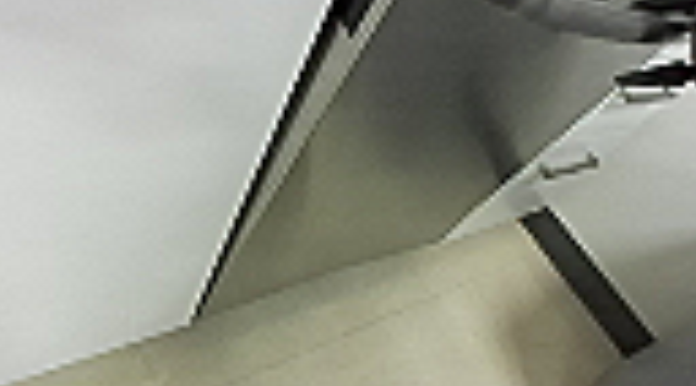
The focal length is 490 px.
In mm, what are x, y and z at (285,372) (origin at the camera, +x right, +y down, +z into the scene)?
(-118, 342, 934)

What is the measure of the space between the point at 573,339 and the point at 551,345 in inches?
3.84

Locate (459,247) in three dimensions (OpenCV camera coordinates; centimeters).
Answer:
(31.3, 15.3, 136.9)

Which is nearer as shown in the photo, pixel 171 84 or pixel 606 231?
pixel 171 84

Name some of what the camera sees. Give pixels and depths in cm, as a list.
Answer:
- pale floor [367,350]: 103.5 cm

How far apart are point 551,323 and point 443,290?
1.178ft

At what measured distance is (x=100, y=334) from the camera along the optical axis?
0.707 m

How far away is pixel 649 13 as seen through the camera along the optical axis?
1.540ft

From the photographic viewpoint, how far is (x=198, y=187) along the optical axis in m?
0.522

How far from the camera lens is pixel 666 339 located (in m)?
1.120

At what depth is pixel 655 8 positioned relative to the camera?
0.481 metres

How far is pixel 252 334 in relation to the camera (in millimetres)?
956

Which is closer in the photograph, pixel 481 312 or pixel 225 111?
pixel 225 111

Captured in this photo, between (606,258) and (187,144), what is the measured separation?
131.0cm

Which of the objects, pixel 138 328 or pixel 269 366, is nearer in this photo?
pixel 138 328

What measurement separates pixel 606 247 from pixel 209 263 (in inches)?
45.85

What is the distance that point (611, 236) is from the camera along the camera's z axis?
1367mm

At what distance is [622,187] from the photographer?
1.321 metres
